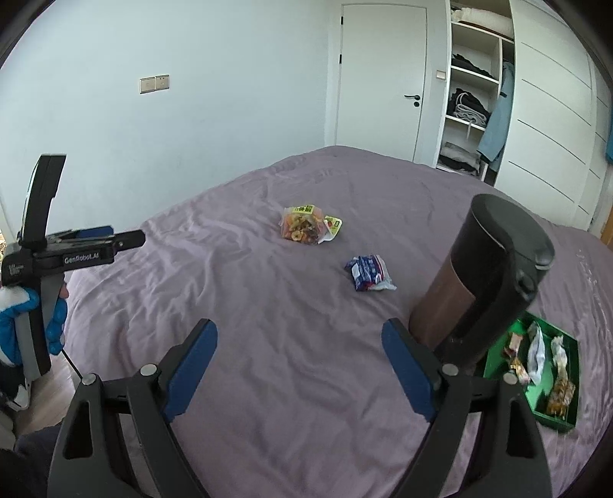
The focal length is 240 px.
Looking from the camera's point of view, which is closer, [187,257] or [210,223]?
[187,257]

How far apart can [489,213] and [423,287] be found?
228 mm

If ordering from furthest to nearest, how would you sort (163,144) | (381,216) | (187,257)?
(163,144)
(381,216)
(187,257)

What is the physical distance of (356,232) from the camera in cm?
54.7

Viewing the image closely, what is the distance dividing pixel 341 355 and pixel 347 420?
0.10 meters

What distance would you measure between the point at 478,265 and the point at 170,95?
1.48m

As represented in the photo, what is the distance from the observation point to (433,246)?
0.51 metres

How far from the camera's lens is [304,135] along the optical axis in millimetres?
2012

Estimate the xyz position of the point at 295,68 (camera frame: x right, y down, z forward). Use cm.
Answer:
(-2.8, -161.1, 153.3)

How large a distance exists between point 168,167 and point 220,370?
1.29m

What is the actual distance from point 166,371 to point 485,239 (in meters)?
0.28

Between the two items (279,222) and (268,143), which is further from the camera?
(268,143)

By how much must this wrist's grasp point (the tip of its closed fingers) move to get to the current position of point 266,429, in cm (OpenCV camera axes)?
(-3.9, 16.1, 9.1)

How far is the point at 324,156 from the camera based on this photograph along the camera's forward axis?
1.07 meters

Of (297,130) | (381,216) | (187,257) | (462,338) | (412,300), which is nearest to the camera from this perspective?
(462,338)

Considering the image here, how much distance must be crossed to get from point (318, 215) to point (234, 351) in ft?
1.05

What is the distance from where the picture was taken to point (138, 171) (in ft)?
3.33

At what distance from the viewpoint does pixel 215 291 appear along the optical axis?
38.7 centimetres

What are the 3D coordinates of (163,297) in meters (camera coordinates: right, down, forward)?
(-0.240, 0.069, 0.366)

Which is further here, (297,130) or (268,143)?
(297,130)

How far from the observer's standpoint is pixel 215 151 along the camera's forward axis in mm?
1368

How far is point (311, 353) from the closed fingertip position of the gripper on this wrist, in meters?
0.20

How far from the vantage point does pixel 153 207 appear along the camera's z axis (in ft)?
3.90

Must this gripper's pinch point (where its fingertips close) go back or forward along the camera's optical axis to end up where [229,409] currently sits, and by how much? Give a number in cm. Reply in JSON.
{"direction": "forward", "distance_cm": 10.7}

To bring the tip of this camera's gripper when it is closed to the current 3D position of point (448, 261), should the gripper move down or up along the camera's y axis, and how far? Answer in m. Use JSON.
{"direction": "up", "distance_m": 0.032}

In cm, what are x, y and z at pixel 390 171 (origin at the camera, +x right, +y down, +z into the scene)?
(39.8, -37.9, 93.5)

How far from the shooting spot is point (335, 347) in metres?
0.32
